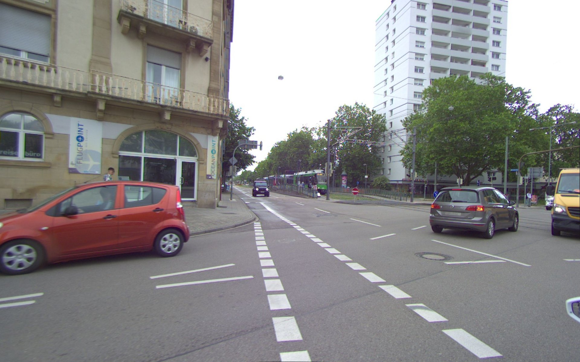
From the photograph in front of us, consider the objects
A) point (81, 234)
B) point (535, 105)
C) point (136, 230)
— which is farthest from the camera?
point (535, 105)

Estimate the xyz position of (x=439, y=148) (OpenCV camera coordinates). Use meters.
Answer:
(24.44, -5.49, 49.52)

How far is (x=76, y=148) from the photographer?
12.3m

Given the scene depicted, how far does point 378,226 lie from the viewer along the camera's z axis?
1064cm

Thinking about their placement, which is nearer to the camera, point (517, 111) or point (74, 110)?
point (74, 110)

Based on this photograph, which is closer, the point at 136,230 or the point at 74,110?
the point at 136,230

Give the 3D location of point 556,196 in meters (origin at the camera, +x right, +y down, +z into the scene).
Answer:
(8.67, 0.42, 9.74)

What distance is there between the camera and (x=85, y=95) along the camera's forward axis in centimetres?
1209

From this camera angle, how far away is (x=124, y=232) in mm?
5732

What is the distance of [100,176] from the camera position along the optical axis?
11964mm

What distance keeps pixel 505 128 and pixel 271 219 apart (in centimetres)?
4599

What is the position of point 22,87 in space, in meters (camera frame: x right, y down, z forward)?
(-10.22, -3.48, 11.25)

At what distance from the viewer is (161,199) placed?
6329 millimetres

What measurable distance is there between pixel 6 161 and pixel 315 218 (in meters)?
11.9

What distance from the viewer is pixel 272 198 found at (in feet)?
86.6

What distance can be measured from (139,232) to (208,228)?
1.49 meters

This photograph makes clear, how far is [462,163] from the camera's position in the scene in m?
65.6

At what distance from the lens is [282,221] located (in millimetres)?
11560

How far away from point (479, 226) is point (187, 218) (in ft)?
27.4

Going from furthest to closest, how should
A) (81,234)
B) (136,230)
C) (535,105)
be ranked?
(535,105), (136,230), (81,234)

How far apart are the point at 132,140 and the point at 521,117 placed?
54.6 m

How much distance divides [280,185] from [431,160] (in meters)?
29.8
